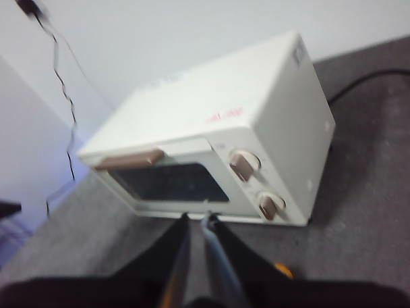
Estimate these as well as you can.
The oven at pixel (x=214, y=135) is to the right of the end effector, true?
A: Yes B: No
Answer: A: Yes
